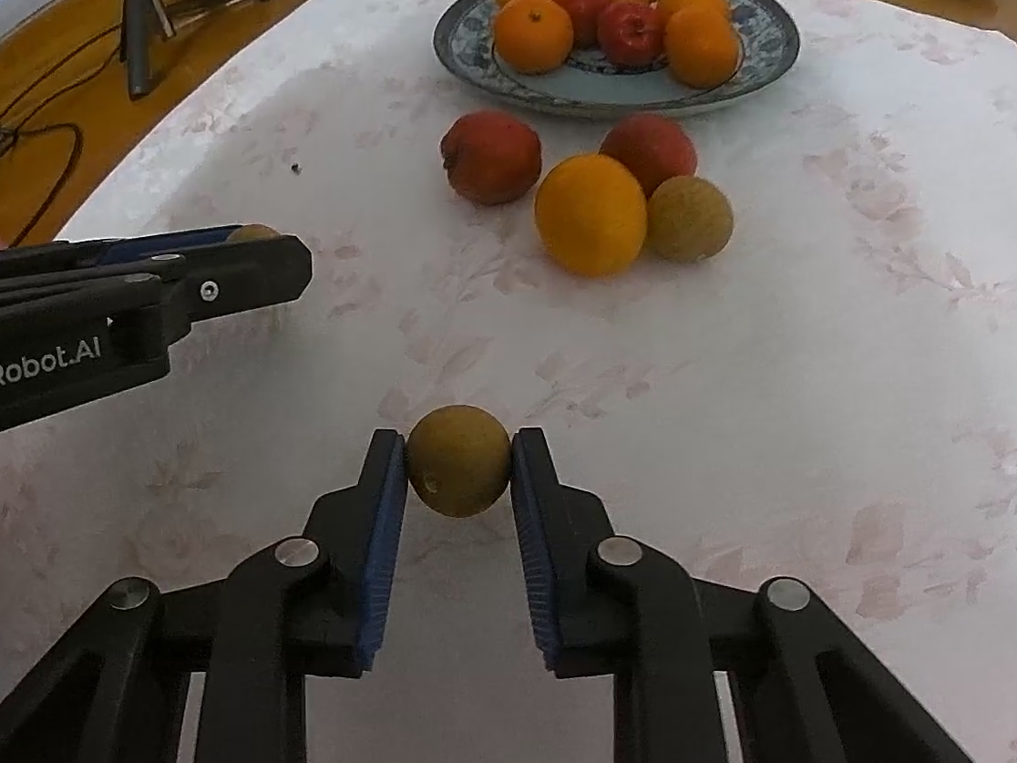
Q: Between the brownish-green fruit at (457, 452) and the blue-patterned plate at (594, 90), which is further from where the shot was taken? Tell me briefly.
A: It's the blue-patterned plate.
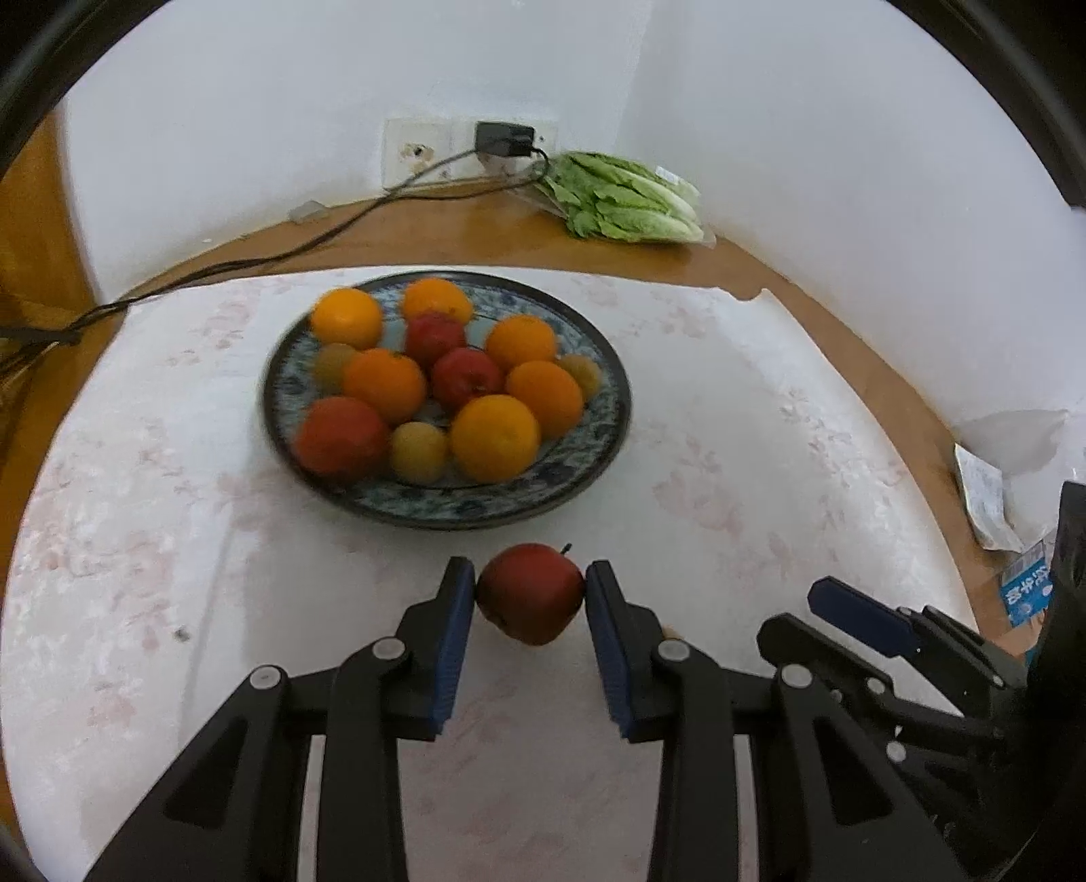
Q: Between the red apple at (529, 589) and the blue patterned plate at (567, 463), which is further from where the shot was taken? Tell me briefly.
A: It's the blue patterned plate.
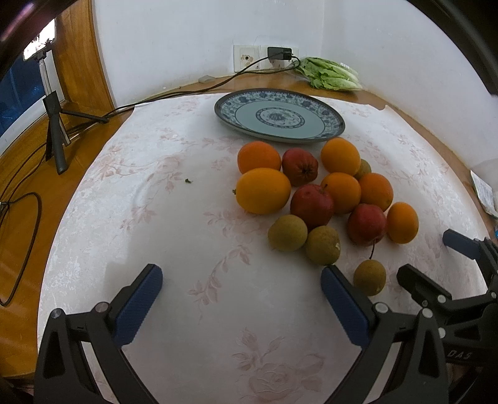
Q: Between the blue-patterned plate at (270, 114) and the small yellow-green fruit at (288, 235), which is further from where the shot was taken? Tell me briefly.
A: It's the blue-patterned plate.
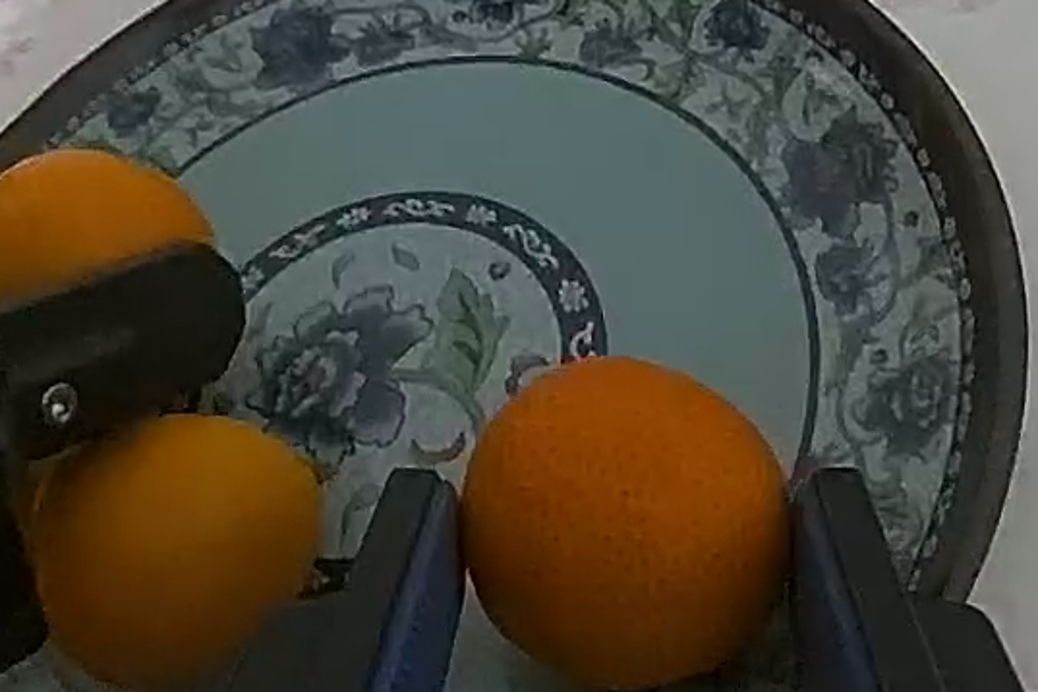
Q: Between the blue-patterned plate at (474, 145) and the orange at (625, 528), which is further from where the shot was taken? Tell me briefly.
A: It's the blue-patterned plate.
